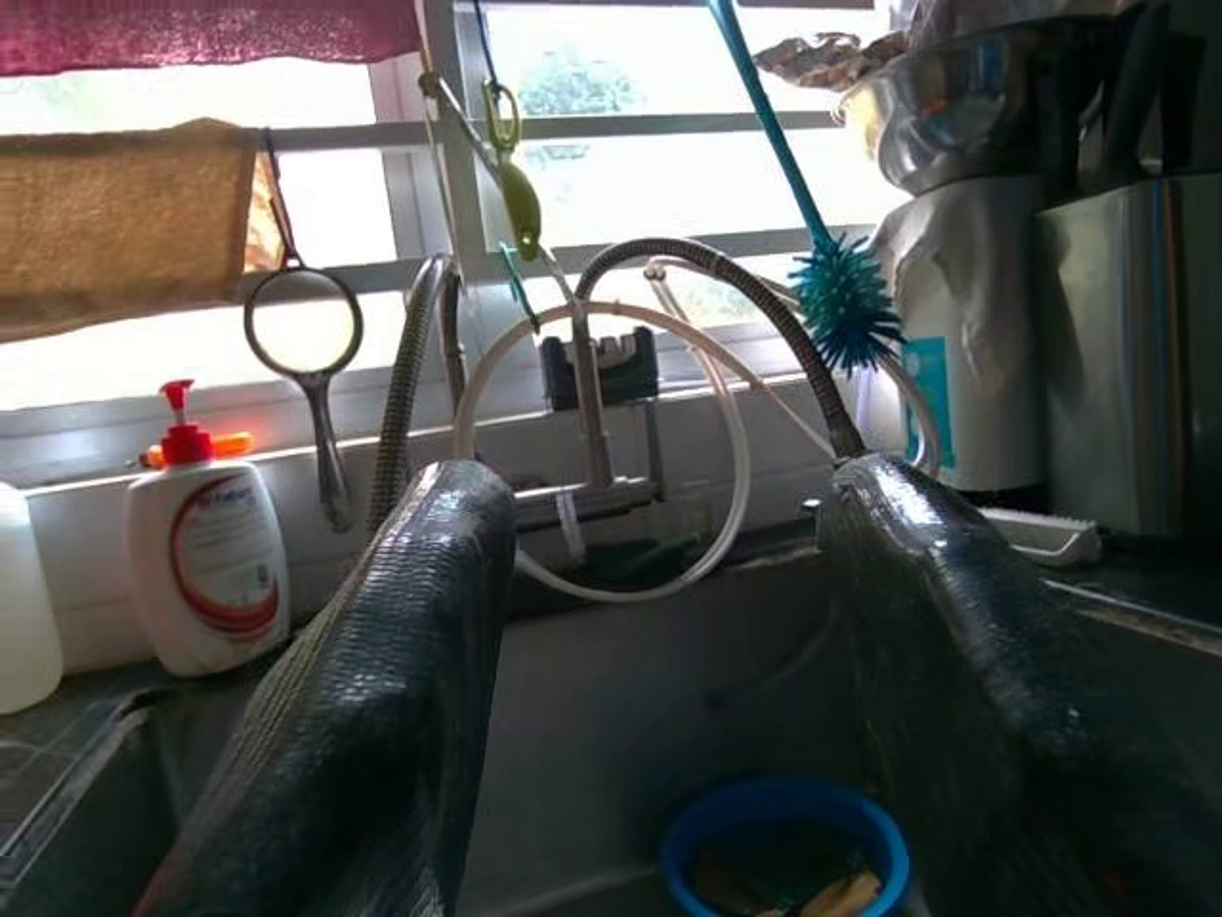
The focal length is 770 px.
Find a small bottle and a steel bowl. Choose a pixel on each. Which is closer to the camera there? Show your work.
Small bottle: at (205, 549), depth: about 47.4 cm
Steel bowl: at (944, 115), depth: about 55.0 cm
Comparison: 47.4 < 55.0
Closer: small bottle
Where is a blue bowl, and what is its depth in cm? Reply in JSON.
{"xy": [749, 803], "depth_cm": 57.7}
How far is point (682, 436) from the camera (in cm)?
60.9
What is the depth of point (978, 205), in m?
0.538
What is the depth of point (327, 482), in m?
0.547
